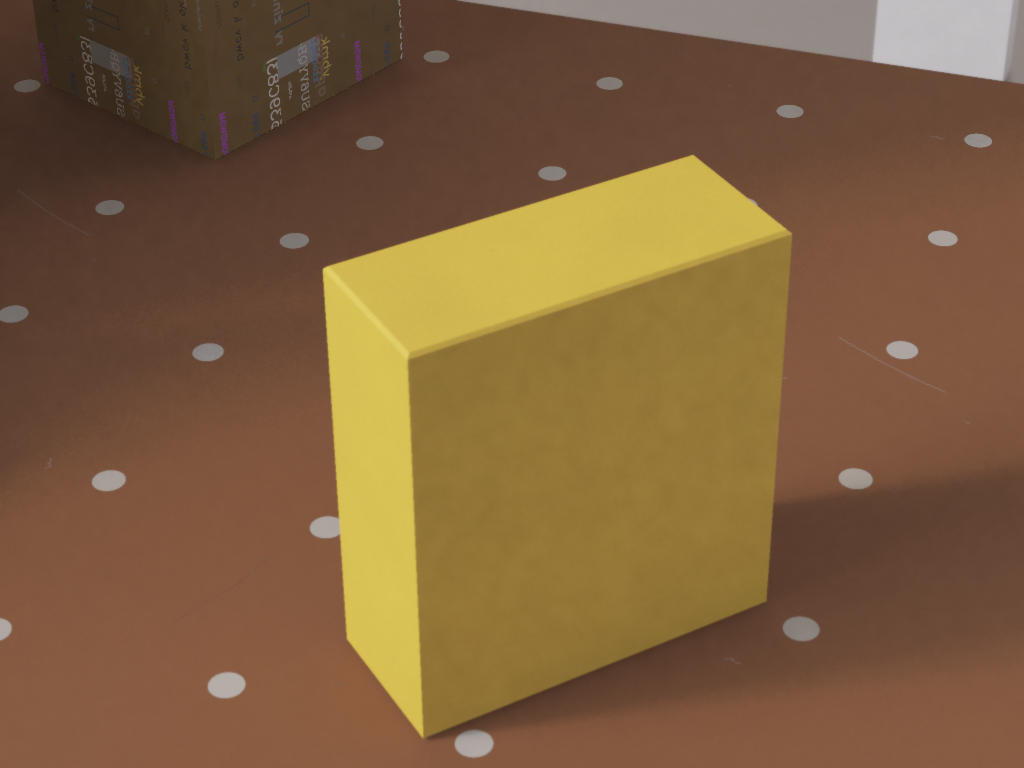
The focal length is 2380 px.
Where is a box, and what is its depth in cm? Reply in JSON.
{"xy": [556, 435], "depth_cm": 44.4}
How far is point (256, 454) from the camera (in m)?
0.546
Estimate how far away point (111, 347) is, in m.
0.581
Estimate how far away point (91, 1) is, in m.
0.656
